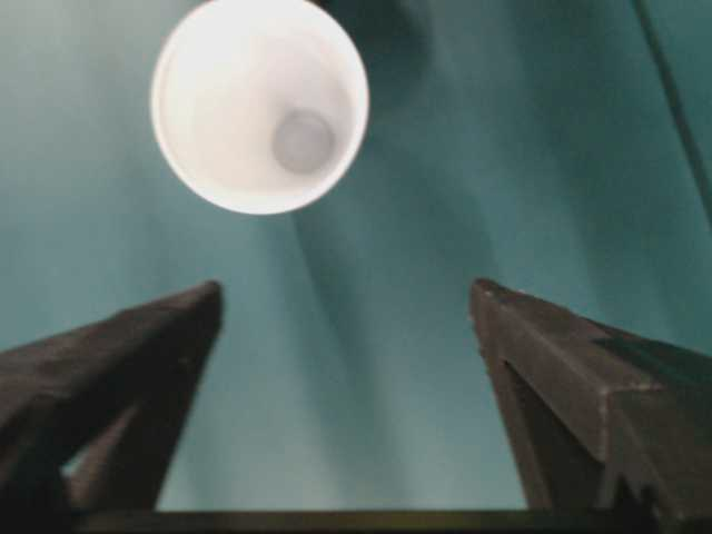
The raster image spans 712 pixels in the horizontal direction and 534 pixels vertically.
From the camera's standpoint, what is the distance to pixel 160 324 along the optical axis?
9.4cm

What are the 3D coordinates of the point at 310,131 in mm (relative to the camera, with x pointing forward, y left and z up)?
(317, 27, 76)

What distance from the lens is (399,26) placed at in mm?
314

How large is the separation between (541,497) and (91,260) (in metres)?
0.284

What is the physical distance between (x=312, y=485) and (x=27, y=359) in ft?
0.833

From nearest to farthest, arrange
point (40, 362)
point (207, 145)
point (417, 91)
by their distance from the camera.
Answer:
point (40, 362) → point (207, 145) → point (417, 91)

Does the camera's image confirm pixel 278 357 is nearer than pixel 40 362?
No

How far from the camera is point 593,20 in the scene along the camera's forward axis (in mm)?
303

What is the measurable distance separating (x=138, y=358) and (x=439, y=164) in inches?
9.53

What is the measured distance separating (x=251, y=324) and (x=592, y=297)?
0.152 metres

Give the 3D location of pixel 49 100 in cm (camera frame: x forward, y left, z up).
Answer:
(33.5, 15.6, 9.7)

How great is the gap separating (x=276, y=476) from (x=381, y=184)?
14.2 centimetres

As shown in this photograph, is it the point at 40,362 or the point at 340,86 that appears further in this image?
the point at 340,86

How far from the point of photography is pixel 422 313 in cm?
31.0

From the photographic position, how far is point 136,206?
1.077 ft

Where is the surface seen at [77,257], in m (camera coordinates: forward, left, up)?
(0.332, 0.140, 0.020)

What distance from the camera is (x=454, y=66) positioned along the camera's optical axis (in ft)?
1.017

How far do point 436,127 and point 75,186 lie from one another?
17.4cm

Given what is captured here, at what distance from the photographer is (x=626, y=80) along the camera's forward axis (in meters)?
0.301

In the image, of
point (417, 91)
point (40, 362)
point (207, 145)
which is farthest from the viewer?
point (417, 91)

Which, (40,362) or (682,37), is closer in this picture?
(40,362)

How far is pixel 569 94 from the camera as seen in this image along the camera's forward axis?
0.304m

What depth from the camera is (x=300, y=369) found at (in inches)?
12.48
